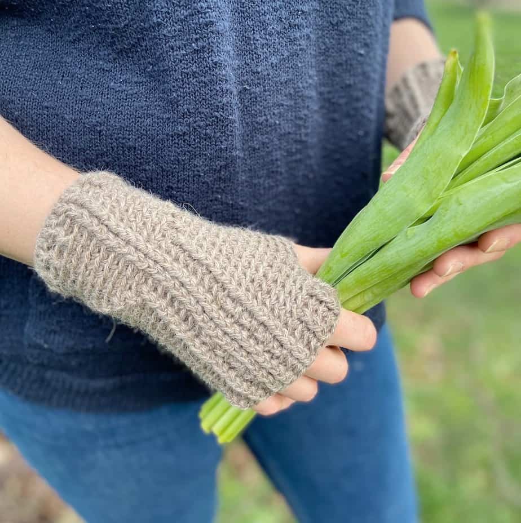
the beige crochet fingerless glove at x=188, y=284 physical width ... 7.5 cm
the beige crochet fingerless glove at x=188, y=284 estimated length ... 17.0 cm
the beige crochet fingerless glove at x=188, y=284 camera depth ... 46.1 cm
